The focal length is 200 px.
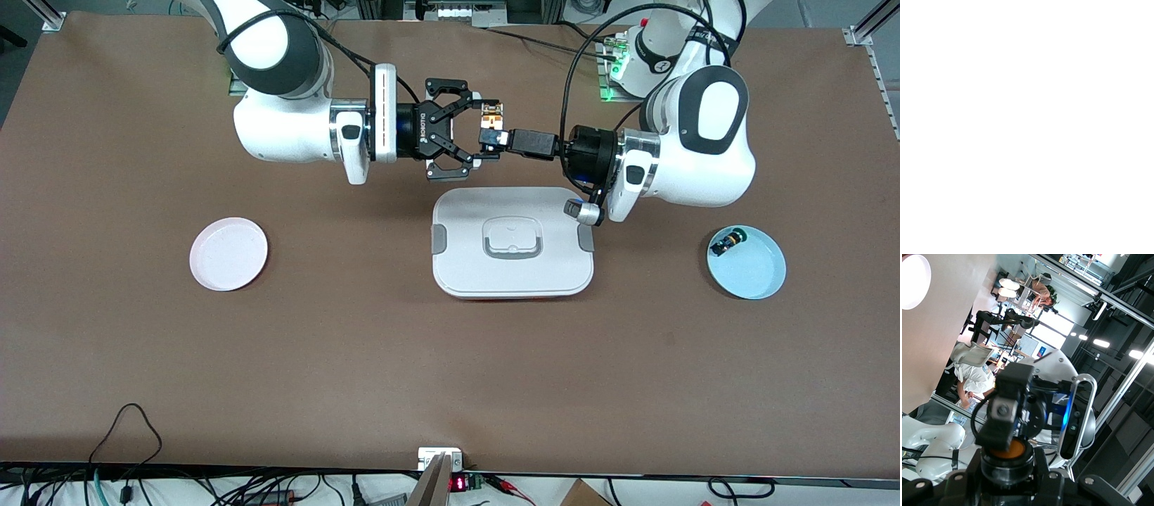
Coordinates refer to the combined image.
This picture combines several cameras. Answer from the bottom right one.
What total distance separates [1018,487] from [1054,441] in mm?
191

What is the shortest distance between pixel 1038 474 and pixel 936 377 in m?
1.439

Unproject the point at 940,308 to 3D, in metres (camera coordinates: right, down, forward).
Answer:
(-0.427, -0.353, 0.982)

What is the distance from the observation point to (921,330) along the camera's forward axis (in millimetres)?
913

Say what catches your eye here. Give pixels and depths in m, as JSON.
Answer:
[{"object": "orange cap", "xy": [1009, 449], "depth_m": 0.124}]

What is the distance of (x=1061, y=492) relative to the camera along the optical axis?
101 mm

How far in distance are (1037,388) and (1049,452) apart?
16.3 cm

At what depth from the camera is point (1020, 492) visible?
0.118m

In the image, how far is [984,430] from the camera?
122mm

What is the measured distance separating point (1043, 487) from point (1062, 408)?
0.185m

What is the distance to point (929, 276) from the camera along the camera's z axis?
2.455 ft

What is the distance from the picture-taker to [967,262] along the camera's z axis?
101.6cm

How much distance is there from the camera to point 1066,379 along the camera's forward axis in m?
0.305

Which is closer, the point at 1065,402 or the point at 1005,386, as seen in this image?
the point at 1005,386

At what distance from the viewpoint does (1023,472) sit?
0.117 metres

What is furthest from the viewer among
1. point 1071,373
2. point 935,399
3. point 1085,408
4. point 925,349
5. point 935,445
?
point 935,399

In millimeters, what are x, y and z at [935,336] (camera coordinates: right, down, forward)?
(-499, -236, 1082)

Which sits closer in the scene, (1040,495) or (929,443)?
(1040,495)
